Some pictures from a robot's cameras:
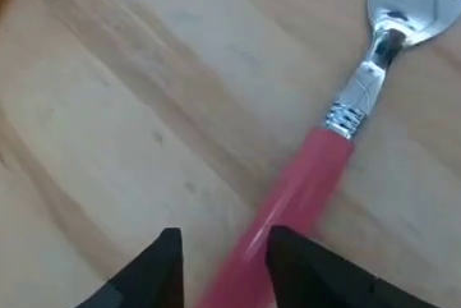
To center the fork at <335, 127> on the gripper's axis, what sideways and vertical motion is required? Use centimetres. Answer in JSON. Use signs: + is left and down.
{"left_cm": -3.0, "down_cm": -2.8}
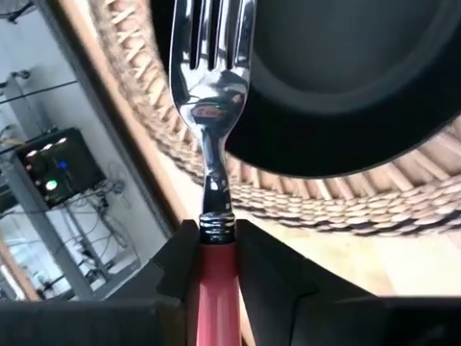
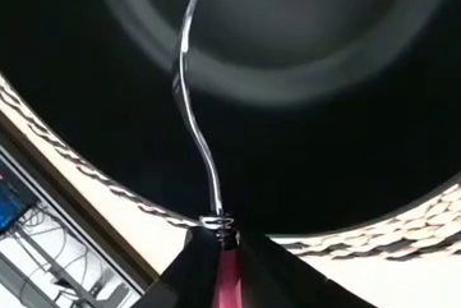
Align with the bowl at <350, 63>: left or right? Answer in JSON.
{"value": "right"}
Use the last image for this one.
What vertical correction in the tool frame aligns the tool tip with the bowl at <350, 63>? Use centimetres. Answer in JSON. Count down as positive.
{"down_cm": -4.2}
